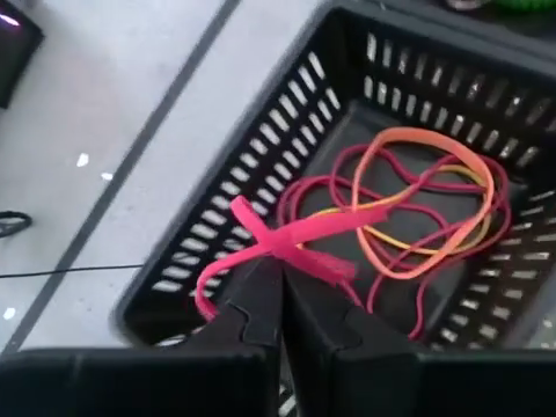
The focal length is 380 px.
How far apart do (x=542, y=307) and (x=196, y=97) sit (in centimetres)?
148.5

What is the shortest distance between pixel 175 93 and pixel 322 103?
1447 mm

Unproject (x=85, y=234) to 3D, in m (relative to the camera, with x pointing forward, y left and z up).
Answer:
(1.459, 0.785, -0.106)

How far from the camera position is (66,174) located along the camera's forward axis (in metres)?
1.578

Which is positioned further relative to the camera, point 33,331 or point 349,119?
point 33,331

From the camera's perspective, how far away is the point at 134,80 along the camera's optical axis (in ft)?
5.222

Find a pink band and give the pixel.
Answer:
(299,246)

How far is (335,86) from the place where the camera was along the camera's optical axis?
17.3 cm

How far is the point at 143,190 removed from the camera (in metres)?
1.423

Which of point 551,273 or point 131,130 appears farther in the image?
point 131,130

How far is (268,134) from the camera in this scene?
6.28 inches

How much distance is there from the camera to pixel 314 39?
0.494 ft

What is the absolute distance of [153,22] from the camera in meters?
1.646

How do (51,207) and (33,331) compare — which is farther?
(51,207)

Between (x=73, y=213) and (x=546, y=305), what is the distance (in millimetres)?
1682

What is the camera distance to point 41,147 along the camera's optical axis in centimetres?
167.1

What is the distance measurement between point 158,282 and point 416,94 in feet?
0.434

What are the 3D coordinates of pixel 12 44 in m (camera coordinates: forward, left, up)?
(1.776, 1.343, 0.830)
